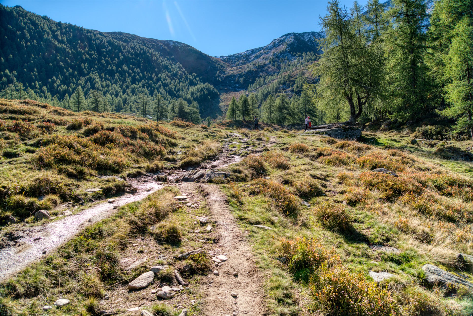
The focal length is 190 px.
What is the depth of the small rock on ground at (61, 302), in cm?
391.6
